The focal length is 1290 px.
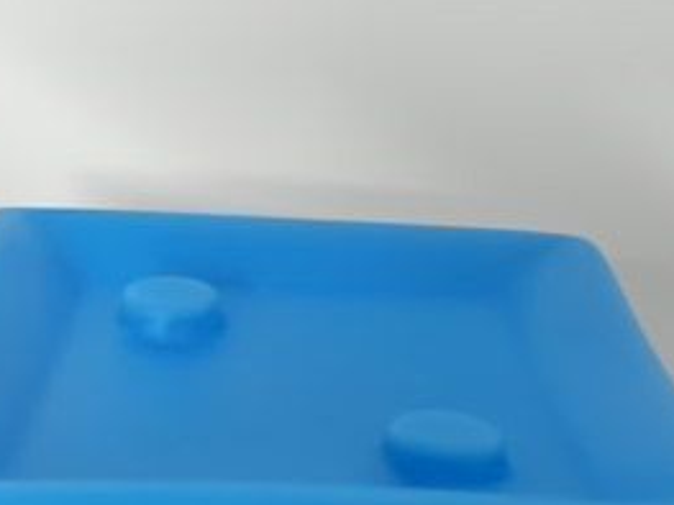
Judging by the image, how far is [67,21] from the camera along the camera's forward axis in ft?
0.427

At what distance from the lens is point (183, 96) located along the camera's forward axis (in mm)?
133

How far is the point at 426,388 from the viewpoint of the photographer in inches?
3.43

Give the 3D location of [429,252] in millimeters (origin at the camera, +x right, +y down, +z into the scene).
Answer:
(8, 0, 106)

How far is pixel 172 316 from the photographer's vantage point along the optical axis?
9.1 centimetres

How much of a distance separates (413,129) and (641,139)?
0.078 ft

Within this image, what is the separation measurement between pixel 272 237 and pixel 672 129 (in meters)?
0.051

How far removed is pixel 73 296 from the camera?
0.324 feet

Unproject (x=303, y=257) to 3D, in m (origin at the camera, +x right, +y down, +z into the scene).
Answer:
(-0.003, 0.000, 0.104)

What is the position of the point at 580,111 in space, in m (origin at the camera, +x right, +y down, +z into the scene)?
(0.025, -0.015, 0.134)

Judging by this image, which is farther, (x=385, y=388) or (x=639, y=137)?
(x=639, y=137)

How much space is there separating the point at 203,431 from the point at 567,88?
6.9cm

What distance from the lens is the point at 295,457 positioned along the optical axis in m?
0.077

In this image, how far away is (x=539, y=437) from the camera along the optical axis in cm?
8.2

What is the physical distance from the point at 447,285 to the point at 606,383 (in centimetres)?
1.9

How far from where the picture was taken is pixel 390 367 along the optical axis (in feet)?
0.295

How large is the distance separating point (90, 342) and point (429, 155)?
55mm

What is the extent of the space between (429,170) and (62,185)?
0.038 metres

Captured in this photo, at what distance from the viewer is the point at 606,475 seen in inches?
3.06
